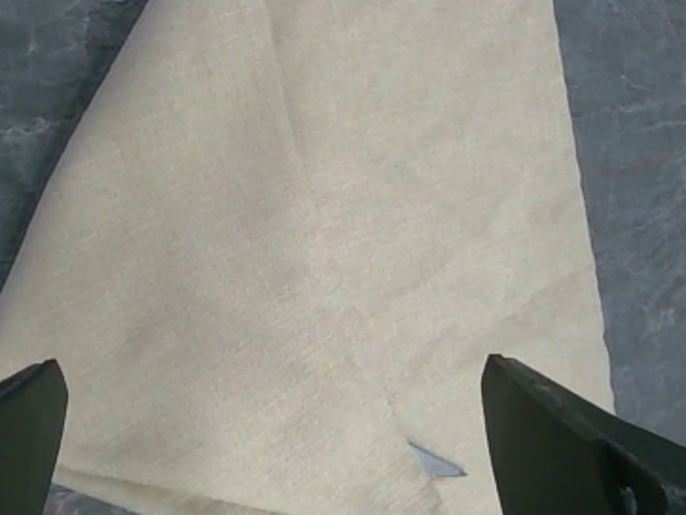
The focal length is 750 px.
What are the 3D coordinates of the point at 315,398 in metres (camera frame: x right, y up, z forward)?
(-0.012, -0.062, 0.323)

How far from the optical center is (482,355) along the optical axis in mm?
379

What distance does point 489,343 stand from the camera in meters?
0.381

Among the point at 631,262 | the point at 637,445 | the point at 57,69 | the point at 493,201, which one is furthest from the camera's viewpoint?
the point at 631,262

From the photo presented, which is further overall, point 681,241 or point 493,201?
point 681,241

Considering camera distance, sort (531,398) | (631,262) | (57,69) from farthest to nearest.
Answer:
(631,262) → (57,69) → (531,398)

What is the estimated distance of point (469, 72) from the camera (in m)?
0.359

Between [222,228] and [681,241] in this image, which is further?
[681,241]

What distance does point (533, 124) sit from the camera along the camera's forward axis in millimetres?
382

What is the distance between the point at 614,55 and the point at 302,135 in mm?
194

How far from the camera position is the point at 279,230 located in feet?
1.024

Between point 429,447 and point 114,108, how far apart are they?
0.220 meters

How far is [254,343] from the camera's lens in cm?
30.9

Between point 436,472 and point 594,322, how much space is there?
0.125 meters

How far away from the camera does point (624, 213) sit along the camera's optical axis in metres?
0.424

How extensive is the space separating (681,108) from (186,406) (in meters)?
0.329

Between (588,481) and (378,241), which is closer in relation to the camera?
(588,481)

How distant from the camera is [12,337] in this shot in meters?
0.248

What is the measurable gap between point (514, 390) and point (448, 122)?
0.240 m

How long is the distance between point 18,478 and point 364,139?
0.242m

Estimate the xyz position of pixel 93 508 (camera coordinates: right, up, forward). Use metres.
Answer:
(-0.099, -0.099, 0.283)

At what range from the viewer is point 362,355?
1.117ft

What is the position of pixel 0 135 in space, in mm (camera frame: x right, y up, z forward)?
(-121, 44, 255)
